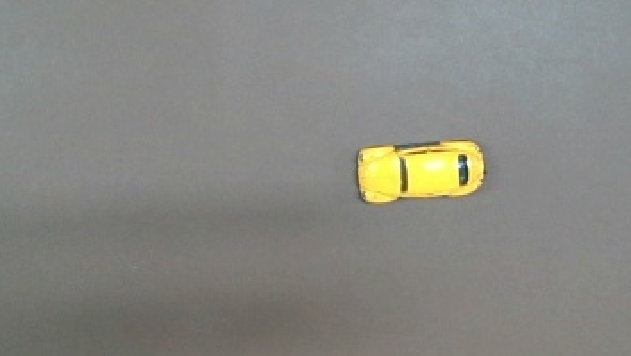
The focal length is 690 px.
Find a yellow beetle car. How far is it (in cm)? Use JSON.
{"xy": [420, 170], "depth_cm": 56.5}
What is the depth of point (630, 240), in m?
0.608
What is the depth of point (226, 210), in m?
0.609
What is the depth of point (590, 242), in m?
0.609
